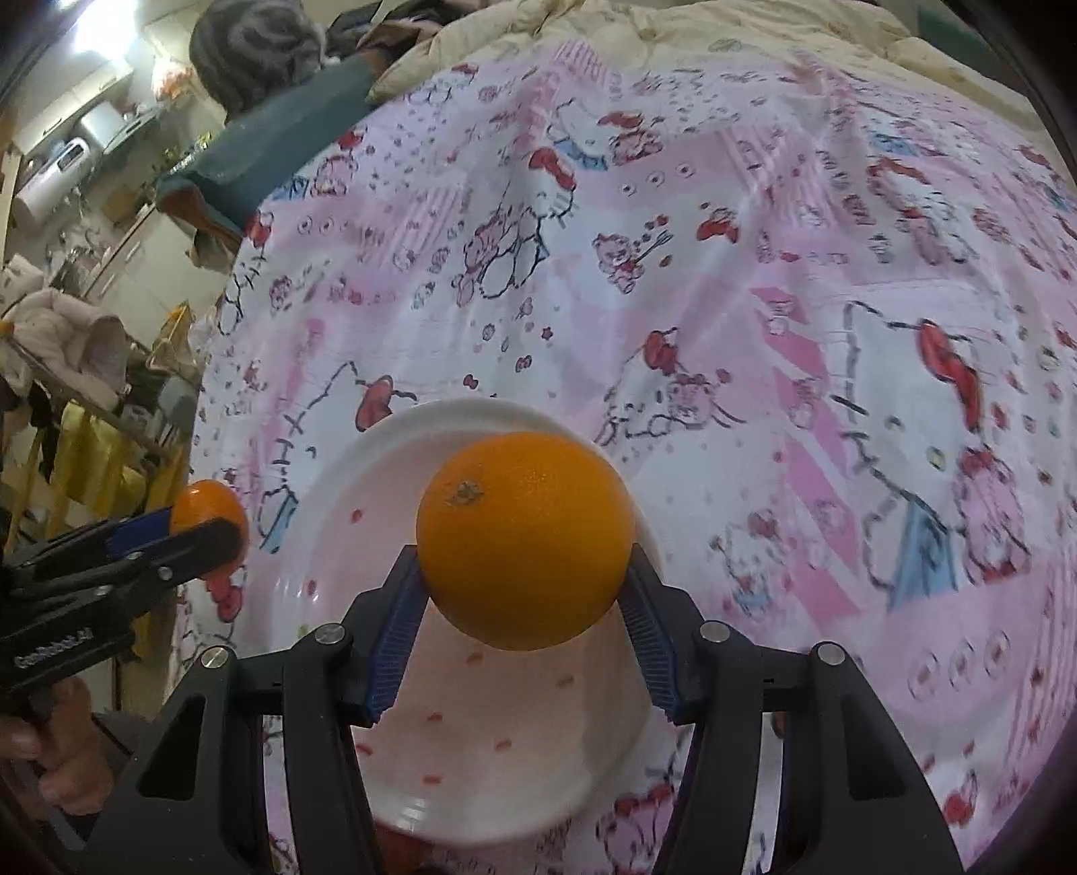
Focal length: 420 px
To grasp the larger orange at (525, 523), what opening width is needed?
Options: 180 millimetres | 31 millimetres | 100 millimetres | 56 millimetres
56 millimetres
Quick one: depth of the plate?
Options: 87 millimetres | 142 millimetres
142 millimetres
